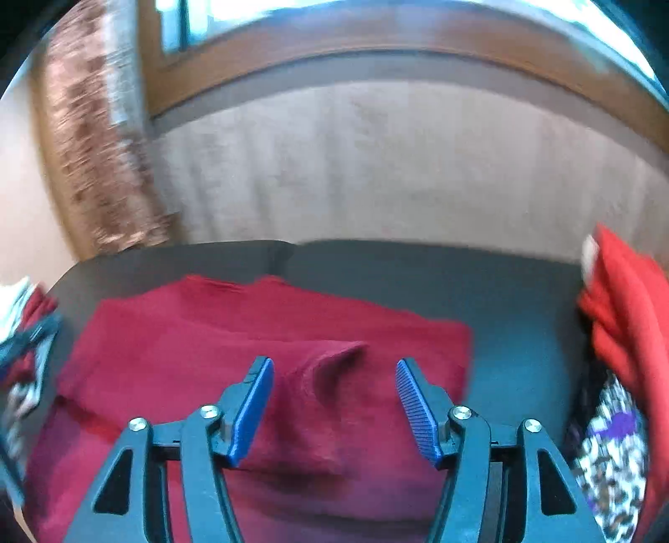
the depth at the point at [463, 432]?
Roughly 0.061 m.
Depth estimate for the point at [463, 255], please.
Close to 0.313 m.
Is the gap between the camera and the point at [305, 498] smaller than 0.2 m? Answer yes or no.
yes
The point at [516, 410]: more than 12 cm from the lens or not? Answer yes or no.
yes
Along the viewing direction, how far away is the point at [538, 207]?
Around 0.414 m.
